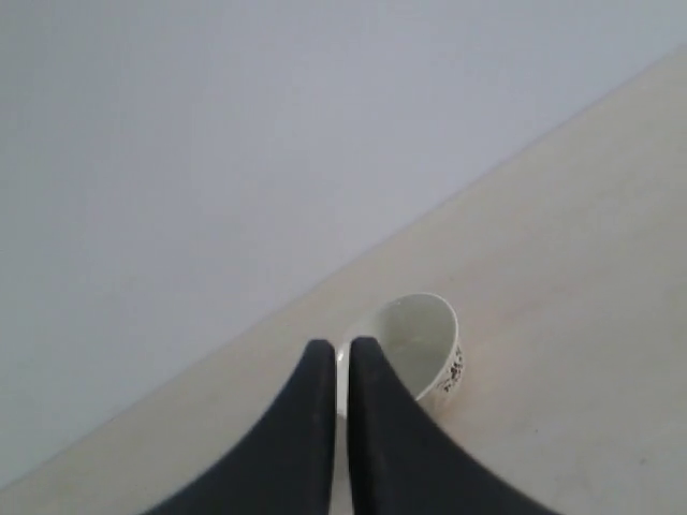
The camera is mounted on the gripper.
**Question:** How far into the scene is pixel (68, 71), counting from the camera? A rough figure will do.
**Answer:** About 57 centimeters from the camera.

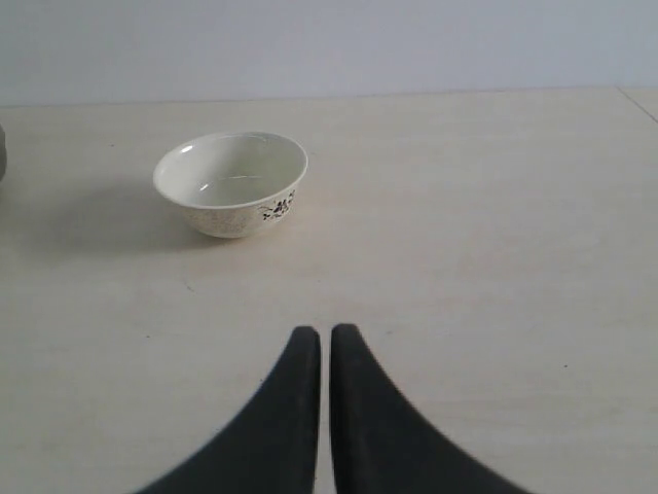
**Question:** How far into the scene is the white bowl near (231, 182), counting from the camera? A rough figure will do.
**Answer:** About 47 centimeters from the camera.

